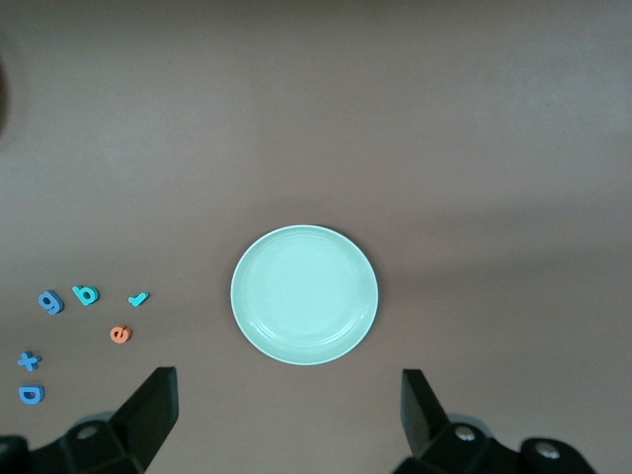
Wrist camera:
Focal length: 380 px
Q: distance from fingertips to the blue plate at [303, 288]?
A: roughly 37.1cm
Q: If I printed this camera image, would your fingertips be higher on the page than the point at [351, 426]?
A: yes
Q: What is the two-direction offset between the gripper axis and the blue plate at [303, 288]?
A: left by 0.6cm, then down by 5.3cm
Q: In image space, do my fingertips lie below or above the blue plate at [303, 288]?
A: below
